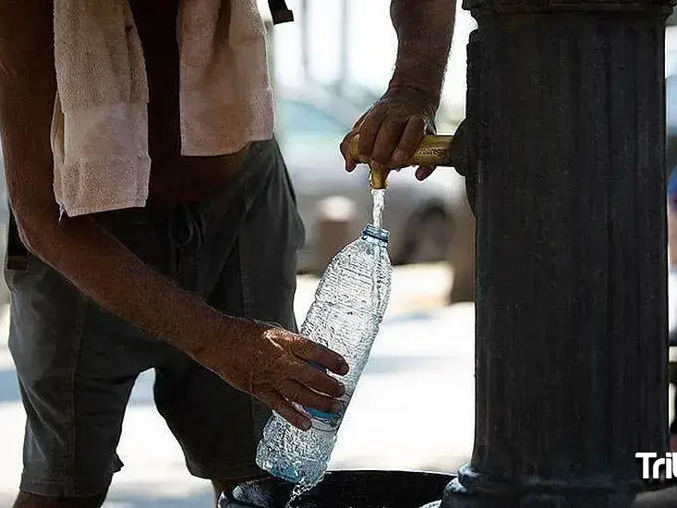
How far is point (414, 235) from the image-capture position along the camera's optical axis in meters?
28.4

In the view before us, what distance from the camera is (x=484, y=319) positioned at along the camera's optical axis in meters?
4.09

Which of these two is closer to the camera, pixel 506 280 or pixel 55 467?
pixel 506 280

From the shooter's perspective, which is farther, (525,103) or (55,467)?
(55,467)

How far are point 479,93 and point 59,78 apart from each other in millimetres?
765

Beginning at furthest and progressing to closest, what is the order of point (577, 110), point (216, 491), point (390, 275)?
point (216, 491), point (390, 275), point (577, 110)

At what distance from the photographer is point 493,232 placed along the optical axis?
13.3 ft

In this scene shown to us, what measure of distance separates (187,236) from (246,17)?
62 cm

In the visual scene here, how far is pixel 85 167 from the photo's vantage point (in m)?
4.58

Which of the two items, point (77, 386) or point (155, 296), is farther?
point (77, 386)

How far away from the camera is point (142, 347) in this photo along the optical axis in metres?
5.62

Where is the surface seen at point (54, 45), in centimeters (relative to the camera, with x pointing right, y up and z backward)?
(-40, 29, -461)

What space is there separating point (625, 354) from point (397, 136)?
70 centimetres

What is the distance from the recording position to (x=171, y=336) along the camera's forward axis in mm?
4543

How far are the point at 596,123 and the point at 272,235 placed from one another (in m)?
1.92

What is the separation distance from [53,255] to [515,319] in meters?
0.92

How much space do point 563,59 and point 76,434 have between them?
1979 mm

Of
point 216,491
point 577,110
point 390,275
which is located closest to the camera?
point 577,110

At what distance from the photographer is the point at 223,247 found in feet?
18.5

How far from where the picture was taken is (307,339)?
4.35 metres

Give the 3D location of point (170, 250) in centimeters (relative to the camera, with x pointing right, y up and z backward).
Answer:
(-28, 1, -549)

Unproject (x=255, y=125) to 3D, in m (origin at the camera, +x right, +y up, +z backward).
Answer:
(-0.13, 0.20, -5.06)

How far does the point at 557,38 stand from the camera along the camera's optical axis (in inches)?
153
